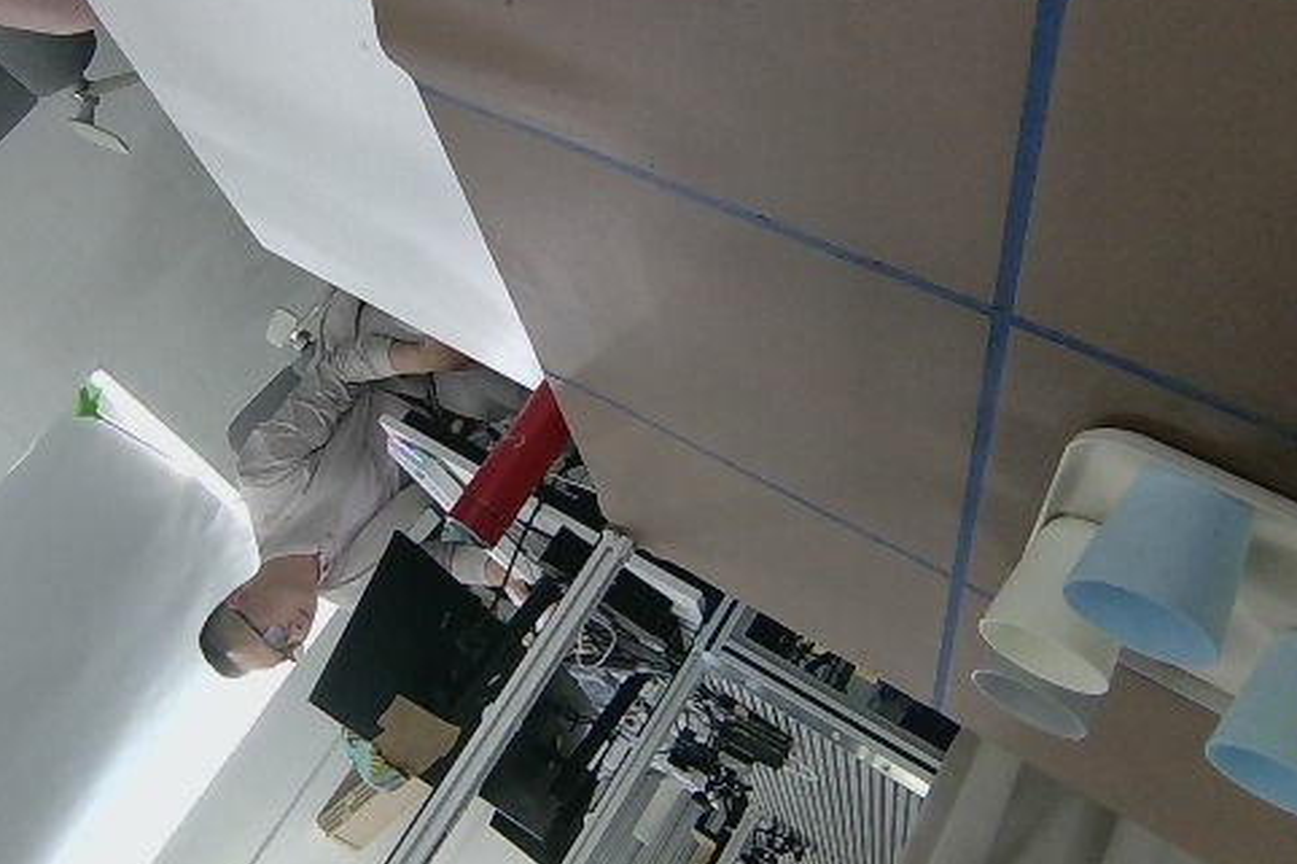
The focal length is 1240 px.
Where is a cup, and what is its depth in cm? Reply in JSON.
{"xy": [1158, 577], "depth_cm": 60.8}
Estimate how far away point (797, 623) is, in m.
1.334
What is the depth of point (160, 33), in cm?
136.5
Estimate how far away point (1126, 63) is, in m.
0.461
